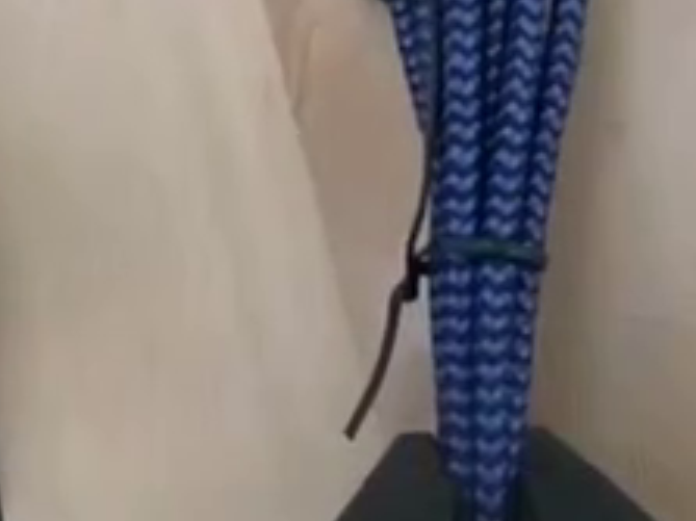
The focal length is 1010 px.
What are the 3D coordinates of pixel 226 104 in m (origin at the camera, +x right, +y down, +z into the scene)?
(-0.016, -0.020, 0.133)

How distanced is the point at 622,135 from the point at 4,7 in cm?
9.1

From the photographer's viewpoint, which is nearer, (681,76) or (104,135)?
(681,76)

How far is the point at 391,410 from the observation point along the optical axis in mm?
120

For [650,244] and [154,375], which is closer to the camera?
[650,244]

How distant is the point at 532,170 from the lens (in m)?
0.10

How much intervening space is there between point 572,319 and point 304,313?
33mm

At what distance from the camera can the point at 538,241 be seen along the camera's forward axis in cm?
10.1

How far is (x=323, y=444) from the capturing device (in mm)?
123

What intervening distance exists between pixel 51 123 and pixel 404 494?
0.08 m

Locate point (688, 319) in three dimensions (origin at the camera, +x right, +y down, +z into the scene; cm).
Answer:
(3.7, 0.6, 10.8)

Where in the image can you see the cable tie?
(488, 254)

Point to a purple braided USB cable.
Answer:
(488,45)

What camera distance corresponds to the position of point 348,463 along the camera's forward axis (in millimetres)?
121

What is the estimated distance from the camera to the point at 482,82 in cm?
10.5

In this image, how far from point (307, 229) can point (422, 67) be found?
0.087ft

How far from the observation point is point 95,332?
0.14m

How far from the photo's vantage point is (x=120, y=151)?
0.455 ft
